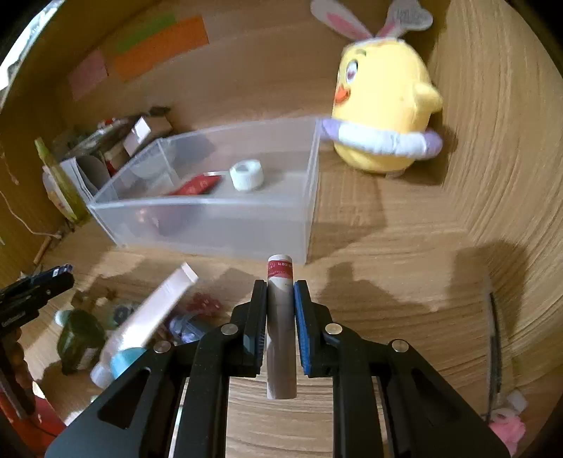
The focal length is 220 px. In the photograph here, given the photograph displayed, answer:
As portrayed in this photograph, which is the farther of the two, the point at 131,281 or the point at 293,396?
the point at 131,281

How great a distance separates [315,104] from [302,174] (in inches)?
5.67

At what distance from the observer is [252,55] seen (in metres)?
0.258

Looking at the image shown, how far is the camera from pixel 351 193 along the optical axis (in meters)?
0.240

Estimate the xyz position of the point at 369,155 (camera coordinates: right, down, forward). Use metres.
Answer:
(0.097, -0.083, 0.204)

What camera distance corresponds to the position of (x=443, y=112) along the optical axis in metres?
0.177

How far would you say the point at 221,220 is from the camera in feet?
0.515

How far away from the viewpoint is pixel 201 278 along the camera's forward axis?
0.623 feet

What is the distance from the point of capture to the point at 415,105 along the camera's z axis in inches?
6.04

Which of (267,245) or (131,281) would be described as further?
(131,281)

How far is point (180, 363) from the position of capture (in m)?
0.062

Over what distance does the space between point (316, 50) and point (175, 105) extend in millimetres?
270

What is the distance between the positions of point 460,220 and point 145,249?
1.227 ft

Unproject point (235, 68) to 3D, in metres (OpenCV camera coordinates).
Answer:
(-0.070, -0.271, 0.276)

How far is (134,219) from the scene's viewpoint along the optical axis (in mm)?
187

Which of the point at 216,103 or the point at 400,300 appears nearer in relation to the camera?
the point at 400,300

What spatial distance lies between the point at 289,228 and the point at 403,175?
0.204 meters

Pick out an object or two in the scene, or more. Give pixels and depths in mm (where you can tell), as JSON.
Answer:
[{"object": "red-banded tube", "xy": [280, 317], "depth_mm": 104}, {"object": "clear bin", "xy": [211, 218]}]
